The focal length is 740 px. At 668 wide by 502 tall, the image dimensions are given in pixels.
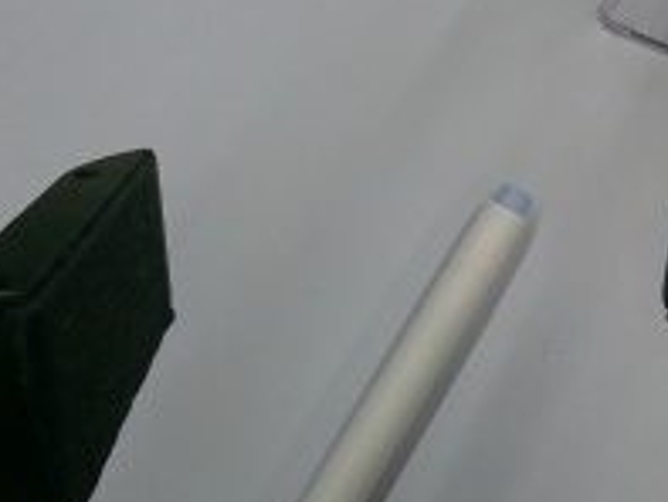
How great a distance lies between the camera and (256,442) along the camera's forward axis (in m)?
0.196

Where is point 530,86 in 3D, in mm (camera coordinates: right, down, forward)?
(62, -52, 228)

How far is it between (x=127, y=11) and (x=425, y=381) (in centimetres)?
16.6

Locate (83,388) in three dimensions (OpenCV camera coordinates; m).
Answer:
(-0.027, 0.015, 0.082)

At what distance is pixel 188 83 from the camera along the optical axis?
243 mm

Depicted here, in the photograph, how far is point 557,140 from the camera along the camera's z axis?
0.220m

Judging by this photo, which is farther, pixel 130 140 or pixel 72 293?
pixel 130 140

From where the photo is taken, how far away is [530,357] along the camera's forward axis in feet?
0.643

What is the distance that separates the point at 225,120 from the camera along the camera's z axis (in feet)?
0.772

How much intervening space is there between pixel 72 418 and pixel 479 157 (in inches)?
6.49

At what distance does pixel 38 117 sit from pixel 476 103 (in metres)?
0.142

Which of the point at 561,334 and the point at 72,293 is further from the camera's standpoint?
the point at 561,334

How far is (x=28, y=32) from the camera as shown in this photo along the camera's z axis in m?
0.258

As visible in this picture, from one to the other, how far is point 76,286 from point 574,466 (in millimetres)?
146

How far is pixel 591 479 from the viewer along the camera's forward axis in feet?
0.599

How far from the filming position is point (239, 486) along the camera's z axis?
19.2 centimetres

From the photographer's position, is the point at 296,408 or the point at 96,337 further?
the point at 296,408

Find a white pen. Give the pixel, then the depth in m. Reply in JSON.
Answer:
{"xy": [395, 408], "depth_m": 0.184}
